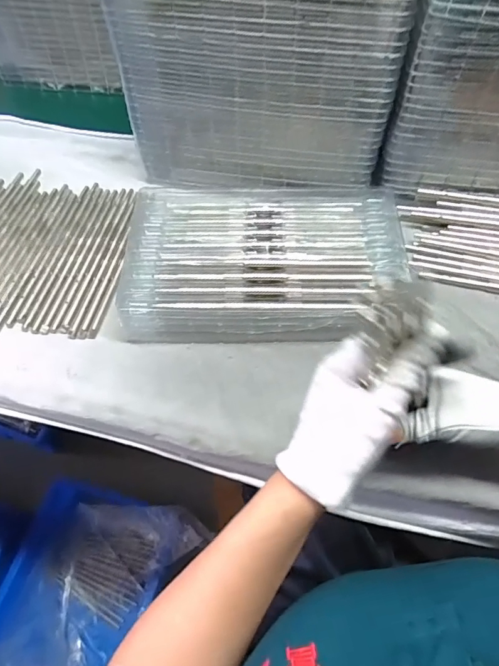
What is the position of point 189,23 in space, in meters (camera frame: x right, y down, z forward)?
(-0.055, -0.283, 0.407)

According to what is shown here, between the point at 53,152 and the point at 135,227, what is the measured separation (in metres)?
0.228

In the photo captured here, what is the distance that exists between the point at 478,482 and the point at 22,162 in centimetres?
64.7

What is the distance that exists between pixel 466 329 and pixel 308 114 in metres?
0.269

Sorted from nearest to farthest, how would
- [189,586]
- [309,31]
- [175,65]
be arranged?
[189,586] → [309,31] → [175,65]

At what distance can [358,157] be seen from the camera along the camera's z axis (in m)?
0.490

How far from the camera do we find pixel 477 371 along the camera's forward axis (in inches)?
16.50

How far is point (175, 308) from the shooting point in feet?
1.419

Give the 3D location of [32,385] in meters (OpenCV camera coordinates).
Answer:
(-0.209, 0.051, 0.428)

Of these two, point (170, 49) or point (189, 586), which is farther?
point (170, 49)

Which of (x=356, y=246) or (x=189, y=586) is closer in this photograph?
(x=189, y=586)

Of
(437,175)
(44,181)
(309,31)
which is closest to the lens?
(309,31)

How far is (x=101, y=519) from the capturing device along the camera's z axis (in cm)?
94.5

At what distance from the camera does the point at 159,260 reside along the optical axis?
0.455m

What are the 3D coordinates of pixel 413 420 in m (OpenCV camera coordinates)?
(0.117, 0.062, 0.317)

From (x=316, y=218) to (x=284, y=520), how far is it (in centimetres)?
33.1

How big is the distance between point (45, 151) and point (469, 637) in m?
0.674

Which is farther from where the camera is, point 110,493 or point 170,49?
point 110,493

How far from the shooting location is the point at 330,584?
28.8cm

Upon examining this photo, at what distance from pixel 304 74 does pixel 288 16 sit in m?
0.051

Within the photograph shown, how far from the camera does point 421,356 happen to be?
10.09 inches

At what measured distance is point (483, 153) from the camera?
46.0 centimetres

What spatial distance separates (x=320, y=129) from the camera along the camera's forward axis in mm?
468
